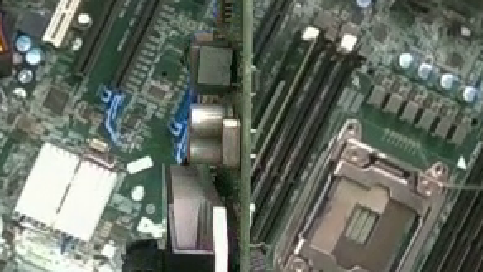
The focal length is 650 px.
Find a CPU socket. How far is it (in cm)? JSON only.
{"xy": [364, 218], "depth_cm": 36.1}
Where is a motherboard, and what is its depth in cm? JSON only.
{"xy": [412, 45], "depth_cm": 35.9}
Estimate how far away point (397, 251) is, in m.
0.363
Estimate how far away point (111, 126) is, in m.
0.351
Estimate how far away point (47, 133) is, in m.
0.352
